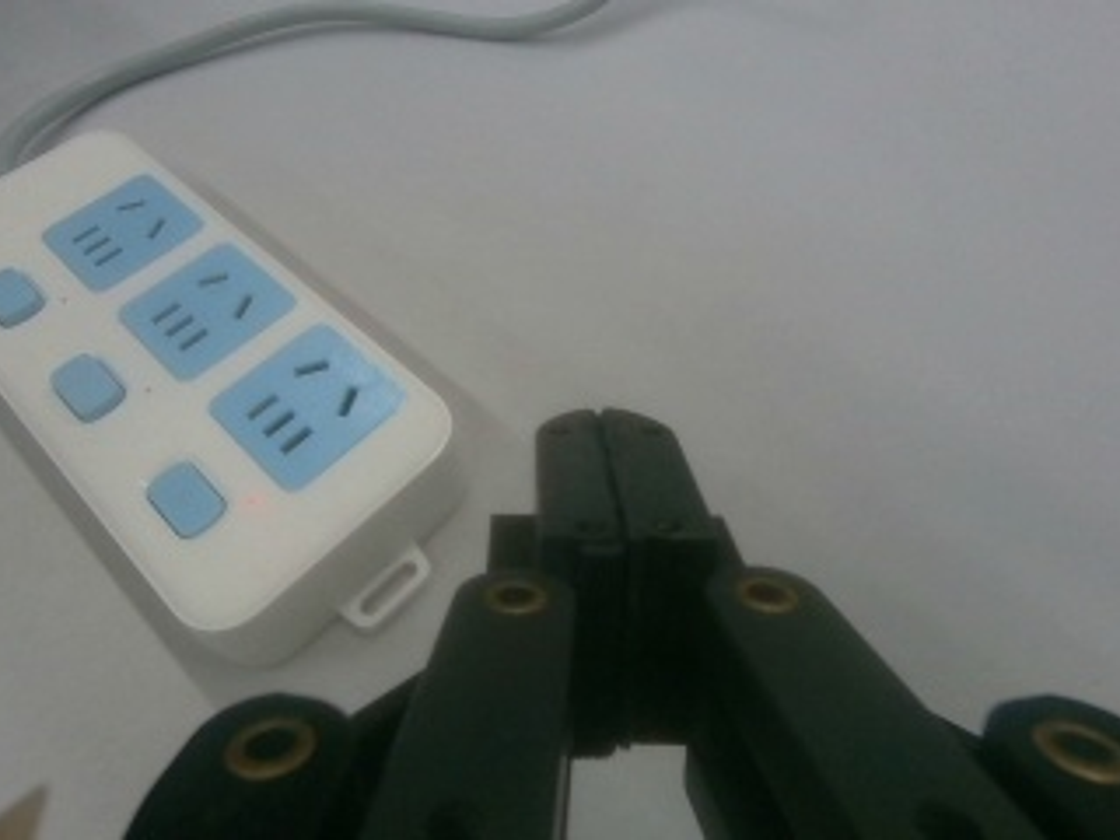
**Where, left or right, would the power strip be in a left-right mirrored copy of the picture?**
right

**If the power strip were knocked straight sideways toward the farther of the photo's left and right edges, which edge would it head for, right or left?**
right

